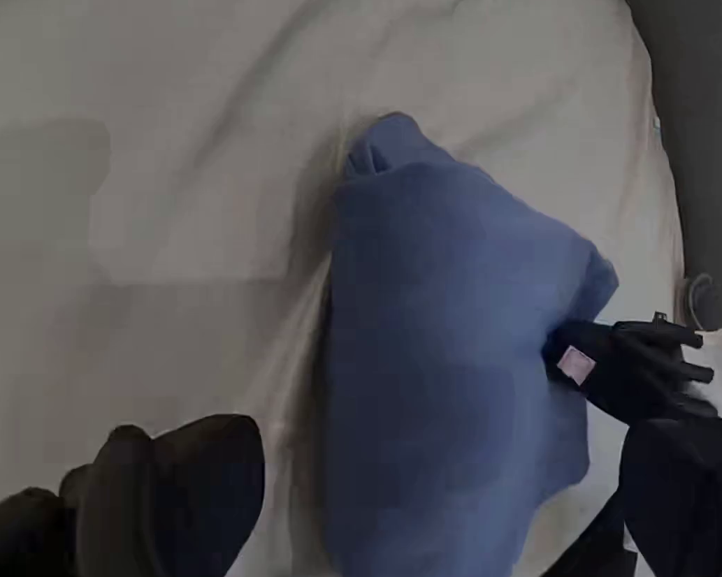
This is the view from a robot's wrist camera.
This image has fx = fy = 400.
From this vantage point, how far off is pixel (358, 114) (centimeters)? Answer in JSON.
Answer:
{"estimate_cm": 17.1}
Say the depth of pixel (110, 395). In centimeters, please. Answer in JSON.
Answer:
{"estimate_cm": 11.7}
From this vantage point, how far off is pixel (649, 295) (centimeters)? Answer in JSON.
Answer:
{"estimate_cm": 51.5}
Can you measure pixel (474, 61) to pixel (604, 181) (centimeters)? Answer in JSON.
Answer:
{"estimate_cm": 26.6}
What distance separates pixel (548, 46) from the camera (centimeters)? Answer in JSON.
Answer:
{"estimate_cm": 30.8}
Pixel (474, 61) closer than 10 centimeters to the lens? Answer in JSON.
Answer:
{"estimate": false}
